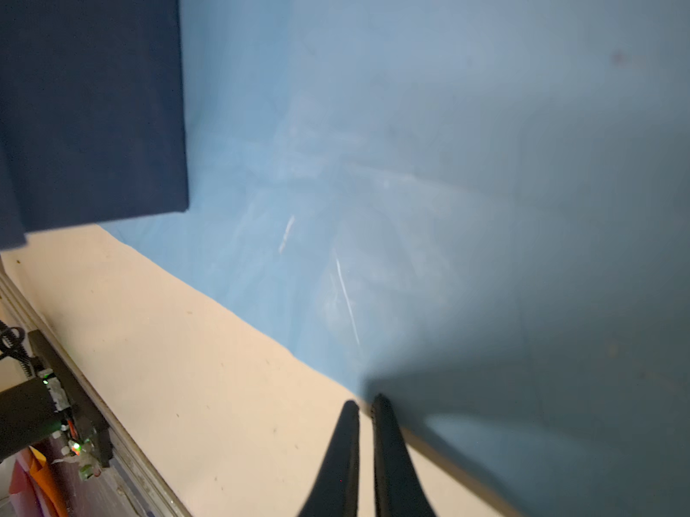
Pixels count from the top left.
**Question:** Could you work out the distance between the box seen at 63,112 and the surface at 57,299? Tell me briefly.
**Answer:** I get 32.2 cm.

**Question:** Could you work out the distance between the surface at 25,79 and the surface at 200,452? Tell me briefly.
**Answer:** I get 18.9 cm.

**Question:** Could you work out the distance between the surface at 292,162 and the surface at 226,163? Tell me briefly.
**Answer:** I get 2.8 cm.

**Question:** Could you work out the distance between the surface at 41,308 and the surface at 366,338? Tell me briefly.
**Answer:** I get 46.9 cm.

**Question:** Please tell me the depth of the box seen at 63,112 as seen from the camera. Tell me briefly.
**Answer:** Close to 8.5 cm.

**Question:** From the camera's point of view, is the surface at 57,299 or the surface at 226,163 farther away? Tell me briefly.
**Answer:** The surface at 57,299 is further.

